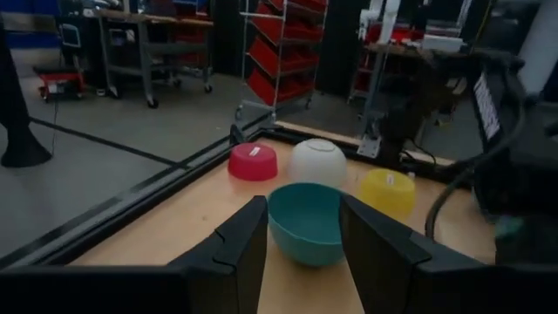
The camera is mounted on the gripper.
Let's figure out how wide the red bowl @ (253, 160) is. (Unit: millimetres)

It's about 106 mm across.

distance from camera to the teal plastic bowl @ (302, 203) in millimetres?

It's 483 mm away.

